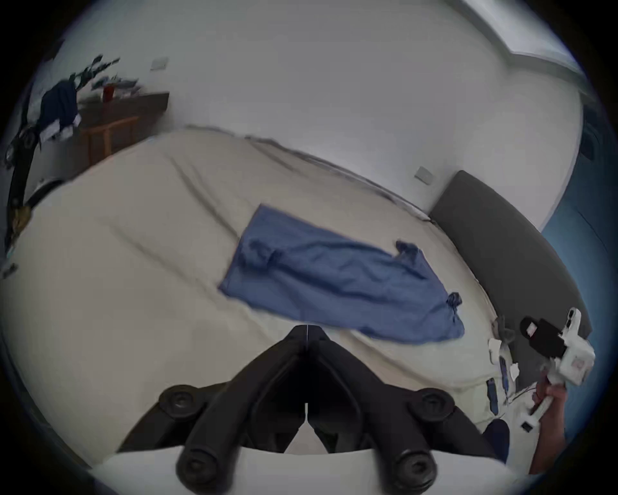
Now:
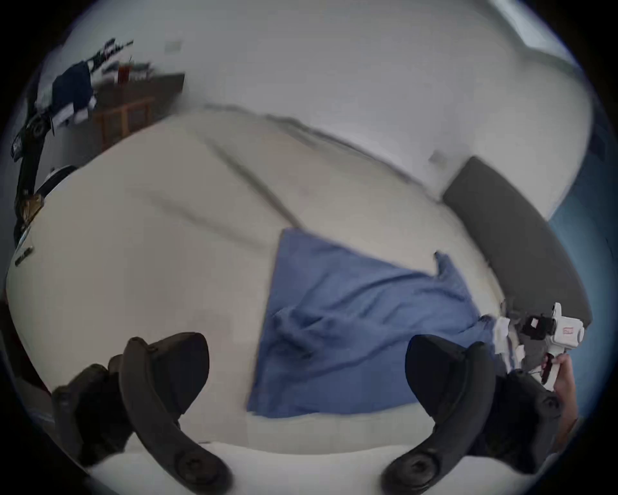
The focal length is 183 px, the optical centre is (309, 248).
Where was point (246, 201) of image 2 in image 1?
[203, 229]
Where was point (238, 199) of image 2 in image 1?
[195, 227]
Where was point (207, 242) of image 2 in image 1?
[154, 274]
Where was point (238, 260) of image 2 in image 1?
[182, 297]
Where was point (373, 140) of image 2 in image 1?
[355, 160]
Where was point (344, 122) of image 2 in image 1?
[325, 142]
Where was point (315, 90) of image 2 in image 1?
[295, 109]
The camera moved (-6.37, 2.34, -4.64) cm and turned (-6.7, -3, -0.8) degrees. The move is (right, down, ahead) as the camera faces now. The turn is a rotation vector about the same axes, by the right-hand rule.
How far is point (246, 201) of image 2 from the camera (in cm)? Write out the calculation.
Same point in image 1: (203, 229)
Lens distortion: too large to triangulate
Estimated depth ≈ 40.4 cm
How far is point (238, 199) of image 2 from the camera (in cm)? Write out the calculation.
Same point in image 1: (195, 227)
Lens distortion: too large to triangulate
Estimated depth ≈ 39.9 cm
